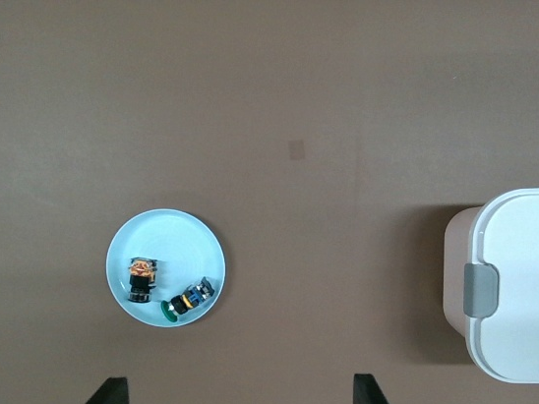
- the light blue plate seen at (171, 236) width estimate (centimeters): 18.4
